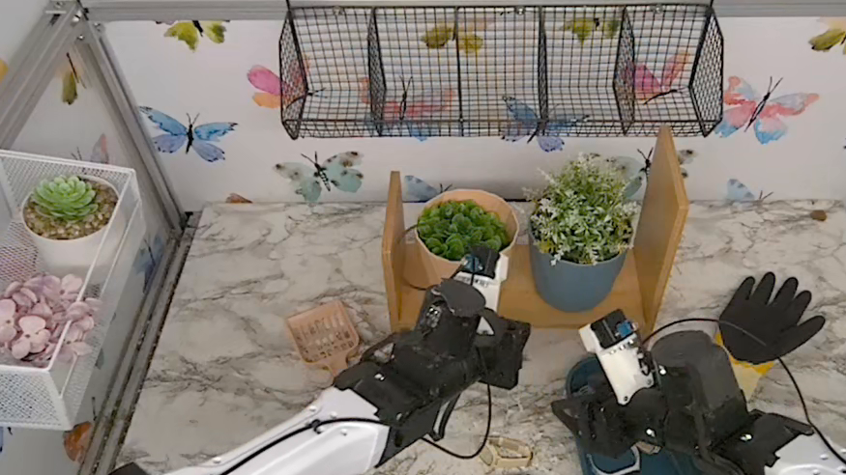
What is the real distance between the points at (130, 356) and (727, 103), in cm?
99.2
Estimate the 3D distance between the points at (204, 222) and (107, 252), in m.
0.489
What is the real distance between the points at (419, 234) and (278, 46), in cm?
28.6
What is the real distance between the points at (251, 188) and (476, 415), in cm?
57.3
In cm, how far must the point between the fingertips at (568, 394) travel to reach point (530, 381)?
16.6
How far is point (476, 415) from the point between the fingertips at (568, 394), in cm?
18.2
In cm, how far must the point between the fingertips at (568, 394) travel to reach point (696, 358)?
22.7
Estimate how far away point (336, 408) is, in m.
0.589
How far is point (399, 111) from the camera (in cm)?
112.9
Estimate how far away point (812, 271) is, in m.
1.156
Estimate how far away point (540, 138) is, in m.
1.173
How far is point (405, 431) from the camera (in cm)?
62.7
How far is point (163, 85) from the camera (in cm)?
106.4
